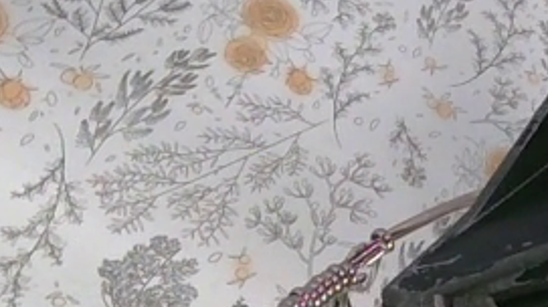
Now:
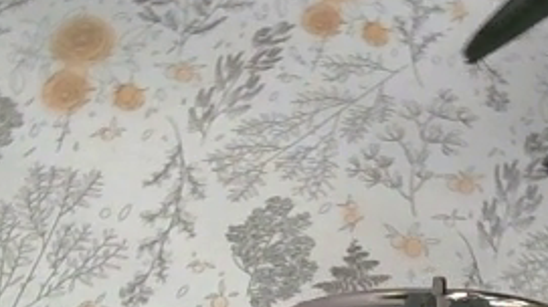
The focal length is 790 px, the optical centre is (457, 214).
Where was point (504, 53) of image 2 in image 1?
[428, 128]
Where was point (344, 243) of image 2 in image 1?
[230, 299]
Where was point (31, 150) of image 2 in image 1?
out of view
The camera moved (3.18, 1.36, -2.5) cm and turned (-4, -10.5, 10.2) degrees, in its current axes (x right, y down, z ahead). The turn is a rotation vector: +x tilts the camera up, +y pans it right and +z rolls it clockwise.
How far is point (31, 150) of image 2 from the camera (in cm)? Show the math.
Same point in image 1: out of view, so can't triangulate
Estimated depth ≈ 48.1 cm
